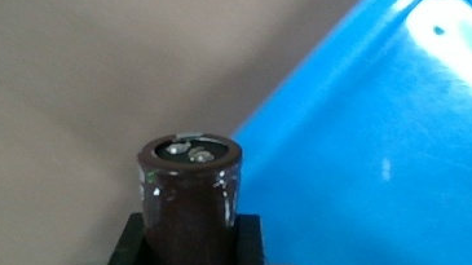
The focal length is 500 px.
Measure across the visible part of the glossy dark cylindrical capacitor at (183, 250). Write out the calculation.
Physical size ≈ 2.4 cm
Edge pixels: (150, 250), (234, 250)
Apparent size = 234 - 150 = 84 px
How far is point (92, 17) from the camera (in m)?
0.217
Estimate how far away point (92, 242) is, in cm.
24.2
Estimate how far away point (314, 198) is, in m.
0.223
